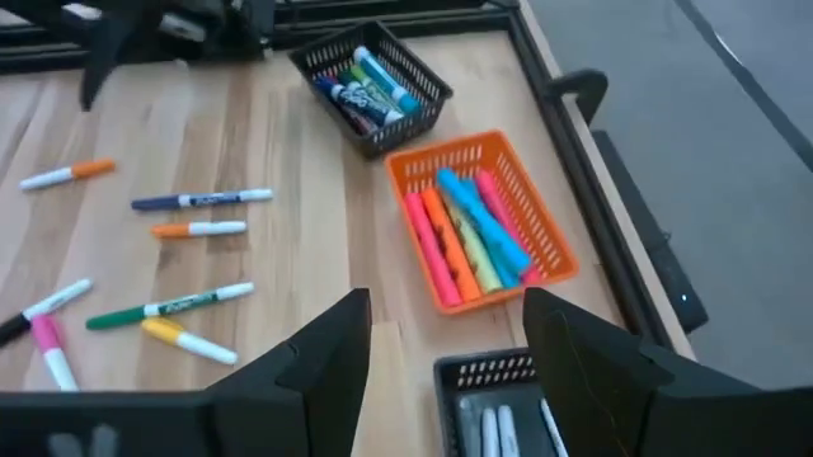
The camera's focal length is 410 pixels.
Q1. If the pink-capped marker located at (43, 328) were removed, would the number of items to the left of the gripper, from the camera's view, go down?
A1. yes

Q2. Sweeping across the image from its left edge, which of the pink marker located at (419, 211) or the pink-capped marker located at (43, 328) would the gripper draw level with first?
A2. the pink-capped marker

